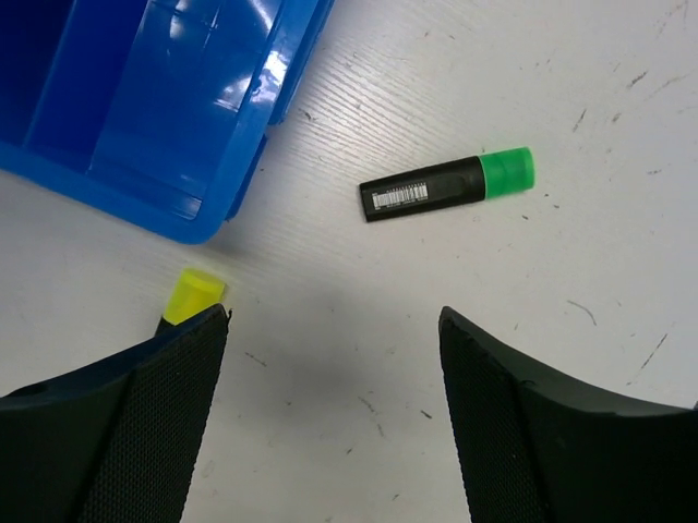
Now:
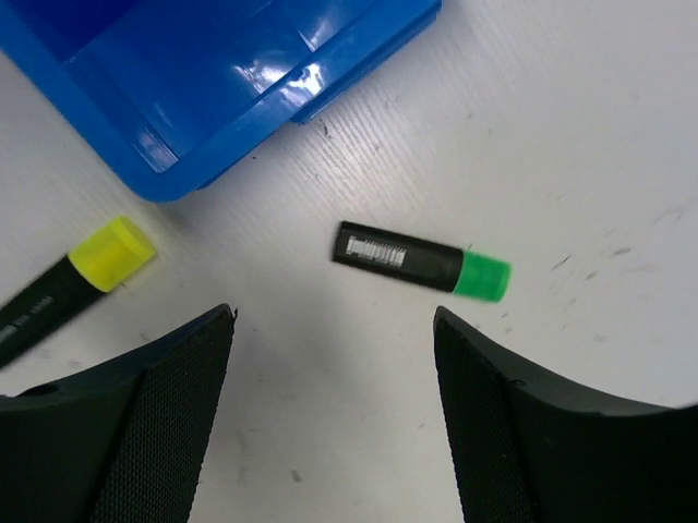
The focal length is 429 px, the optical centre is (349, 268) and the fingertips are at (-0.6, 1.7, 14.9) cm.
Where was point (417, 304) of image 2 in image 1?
[460, 223]
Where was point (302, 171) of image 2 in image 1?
[306, 160]
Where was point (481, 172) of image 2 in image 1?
[461, 78]
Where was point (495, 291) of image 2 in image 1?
[525, 177]
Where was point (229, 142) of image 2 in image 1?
[231, 167]
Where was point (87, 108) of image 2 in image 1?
[120, 199]
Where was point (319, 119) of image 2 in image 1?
[297, 109]
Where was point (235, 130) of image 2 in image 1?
[231, 154]
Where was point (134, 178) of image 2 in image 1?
[175, 232]
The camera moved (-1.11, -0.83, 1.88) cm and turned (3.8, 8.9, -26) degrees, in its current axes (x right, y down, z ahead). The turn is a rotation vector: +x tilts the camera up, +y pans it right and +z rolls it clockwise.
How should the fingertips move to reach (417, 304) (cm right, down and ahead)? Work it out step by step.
Match in image 1: (460, 223)
Lens distortion: small
Corrected for the turn = (460, 223) rotated by (-3.8, -8.9, 26) degrees = (395, 289)
Parallax in x = 395 - 417 = -22 px
Pixels from centre = 395 - 349 = 46 px
Depth = (focal length × move right - pixels from centre × move ahead) / parallax = (429 × (-1.11) - 46 × 1.88) / (-22) = (-476.19 - 86.48) / (-22) = -562.67 / (-22) = 25.6 cm
Right of the camera = (x - centre x) × depth / focal length = (417 - 349) × 25.6 / 429 = 4.1 cm
Down from the camera = (y - centre y) × depth / focal length = (304 - 268) × 25.6 / 429 = 2.1 cm
Offset = (right, down, depth) - fingertips = (4.1, 2.1, 25.6) - (-0.6, 1.7, 14.9) = (4.7, 0.4, 10.7) cm
Between the fingers? no
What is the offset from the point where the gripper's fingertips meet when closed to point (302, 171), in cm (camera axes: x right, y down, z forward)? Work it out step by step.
Match in image 1: (306, 160)
Lens distortion: small
Corrected for the turn = (306, 160) rotated by (-3.8, -8.9, 26) degrees = (287, 164)
Parallax in x = 287 - 302 = -15 px
Pixels from centre = 287 - 349 = -62 px
Depth = (focal length × move right - pixels from centre × move ahead) / parallax = (429 × (-1.11) - (-62) × 1.88) / (-15) = (-476.19 - (-116.56)) / (-15) = -359.63 / (-15) = 24.0 cm
Right of the camera = (x - centre x) × depth / focal length = (302 - 349) × 24.0 / 429 = -2.6 cm
Down from the camera = (y - centre y) × depth / focal length = (171 - 268) × 24.0 / 429 = -5.4 cm
Offset = (right, down, depth) - fingertips = (-2.6, -5.4, 24.0) - (-0.6, 1.7, 14.9) = (-2.0, -7.1, 9.1) cm
Between the fingers? no
